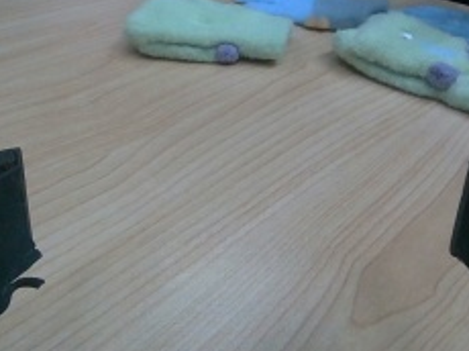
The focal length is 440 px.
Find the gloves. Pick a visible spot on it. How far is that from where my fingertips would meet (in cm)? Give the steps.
Where the fingertips would meet: pixel (237, 182), depth ~ 11.4 cm
Gloves: pixel (206, 29), depth ~ 29.3 cm
Forward = object depth - fingertip depth = 29.3 - 11.4 = 17.9 cm
Right of the fingertips ~ -0.5 cm
Down from the fingertips ~ -8.9 cm
Total distance = sqrt(forward**2 + right**2 + down**2) = sqrt(17.9**2 + (-0.5)**2 + (-8.9)**2) = 20.0 cm
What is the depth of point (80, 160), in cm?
20.9
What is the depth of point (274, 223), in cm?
18.0
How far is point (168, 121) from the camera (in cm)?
23.9
